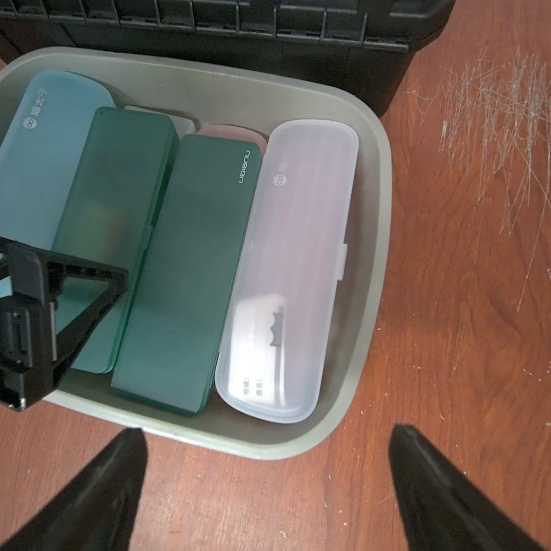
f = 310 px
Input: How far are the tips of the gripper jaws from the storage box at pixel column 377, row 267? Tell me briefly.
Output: 0.144 metres from the fingertips.
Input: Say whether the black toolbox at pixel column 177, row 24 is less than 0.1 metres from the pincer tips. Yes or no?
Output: no
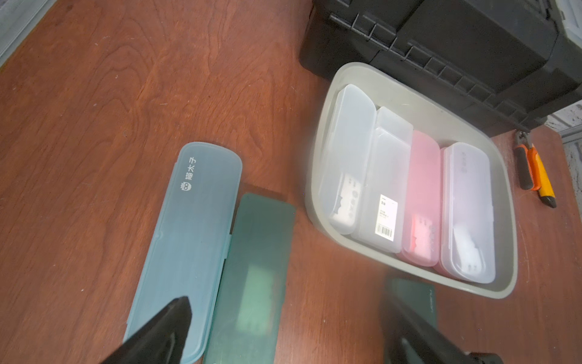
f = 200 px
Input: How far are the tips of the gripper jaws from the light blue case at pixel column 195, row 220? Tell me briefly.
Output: 0.166 metres from the fingertips.
